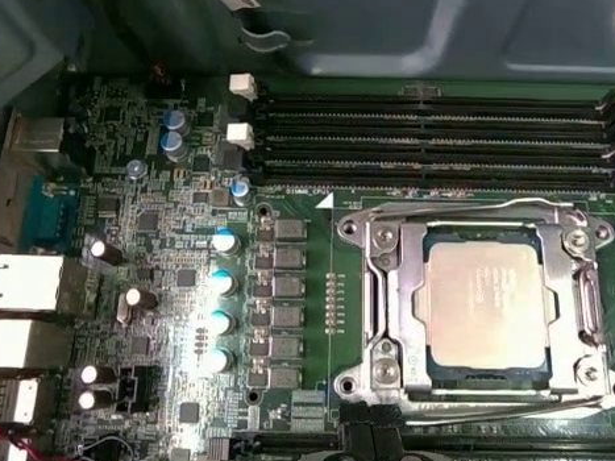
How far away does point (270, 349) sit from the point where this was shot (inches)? 7.0 inches
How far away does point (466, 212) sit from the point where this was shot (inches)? 7.5 inches
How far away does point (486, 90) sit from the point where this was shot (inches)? 8.0 inches
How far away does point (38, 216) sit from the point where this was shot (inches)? 7.5 inches
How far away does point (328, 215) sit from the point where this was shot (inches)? 7.6 inches
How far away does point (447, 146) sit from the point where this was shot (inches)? 7.7 inches
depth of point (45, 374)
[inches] 6.8 inches
